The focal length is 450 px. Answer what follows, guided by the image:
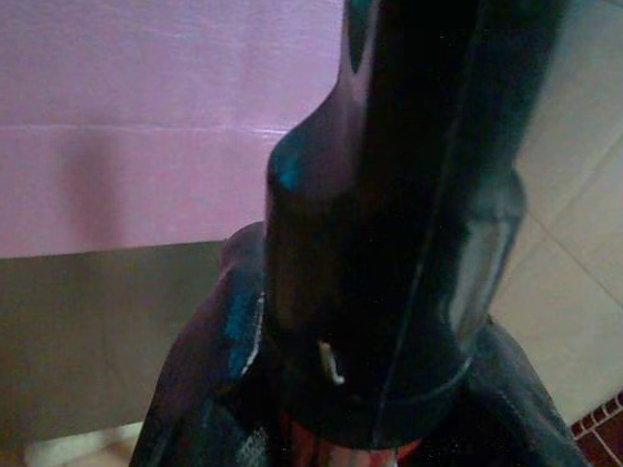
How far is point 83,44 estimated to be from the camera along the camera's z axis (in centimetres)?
27.8

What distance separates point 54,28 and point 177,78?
8.0 centimetres

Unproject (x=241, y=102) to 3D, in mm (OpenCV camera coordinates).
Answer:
(-55, -104, 347)

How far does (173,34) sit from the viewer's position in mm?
294

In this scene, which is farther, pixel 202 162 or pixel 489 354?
pixel 202 162

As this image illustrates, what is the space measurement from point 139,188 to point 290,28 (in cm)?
17.6

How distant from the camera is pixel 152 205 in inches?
15.09

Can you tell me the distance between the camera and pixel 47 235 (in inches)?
14.37

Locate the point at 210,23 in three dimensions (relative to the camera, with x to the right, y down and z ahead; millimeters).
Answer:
(-69, -144, 298)

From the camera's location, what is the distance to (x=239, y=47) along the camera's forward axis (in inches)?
12.45

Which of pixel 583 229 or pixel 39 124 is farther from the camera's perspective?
pixel 583 229

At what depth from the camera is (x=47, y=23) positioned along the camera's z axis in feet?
0.86

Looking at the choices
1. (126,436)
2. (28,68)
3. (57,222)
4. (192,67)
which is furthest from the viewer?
(126,436)

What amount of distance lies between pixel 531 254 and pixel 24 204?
550 mm

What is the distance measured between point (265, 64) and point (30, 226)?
22.9 cm

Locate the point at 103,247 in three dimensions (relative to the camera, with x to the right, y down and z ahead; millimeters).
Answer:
(-187, 12, 397)

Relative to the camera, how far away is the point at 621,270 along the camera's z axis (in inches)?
18.43

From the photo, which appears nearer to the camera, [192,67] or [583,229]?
[192,67]

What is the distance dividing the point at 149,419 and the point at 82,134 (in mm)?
312

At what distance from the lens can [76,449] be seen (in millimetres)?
681

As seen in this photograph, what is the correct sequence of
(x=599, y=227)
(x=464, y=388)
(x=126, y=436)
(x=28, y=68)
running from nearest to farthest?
(x=464, y=388), (x=28, y=68), (x=599, y=227), (x=126, y=436)

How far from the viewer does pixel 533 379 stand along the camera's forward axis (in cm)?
6.3

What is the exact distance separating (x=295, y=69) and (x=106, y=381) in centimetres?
46.6
